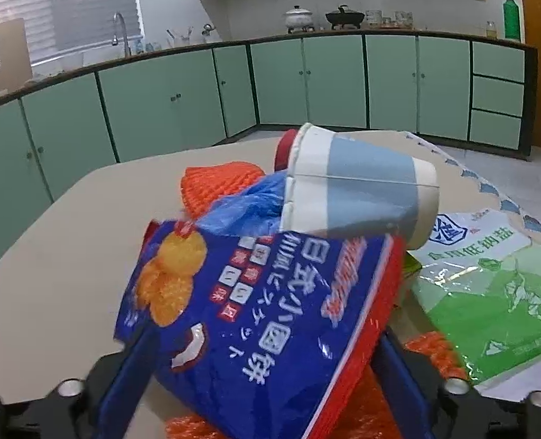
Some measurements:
the blue snack bag at (x=258, y=324) camera distance = 10.9cm
point (x=366, y=420) camera distance = 9.8cm
point (x=345, y=67) camera distance = 200.5cm
point (x=507, y=325) camera distance = 12.6cm
point (x=304, y=320) camera distance = 10.2cm
point (x=243, y=106) camera distance = 238.3cm
straight-line distance point (x=505, y=361) to the blue snack bag at (x=258, y=324) = 11.5cm
point (x=505, y=361) depth estimate = 10.8cm
